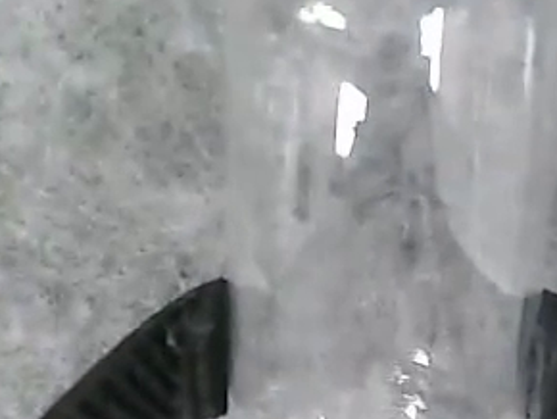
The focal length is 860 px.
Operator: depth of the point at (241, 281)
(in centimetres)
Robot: 13.0 centimetres
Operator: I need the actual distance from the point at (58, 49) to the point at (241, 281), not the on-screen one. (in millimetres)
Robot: 42 millimetres
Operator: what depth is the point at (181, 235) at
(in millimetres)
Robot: 134 millimetres
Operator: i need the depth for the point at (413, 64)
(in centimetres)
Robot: 11.1 centimetres
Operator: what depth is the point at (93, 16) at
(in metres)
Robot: 0.122 metres
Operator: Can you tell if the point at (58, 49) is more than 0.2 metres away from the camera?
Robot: nope
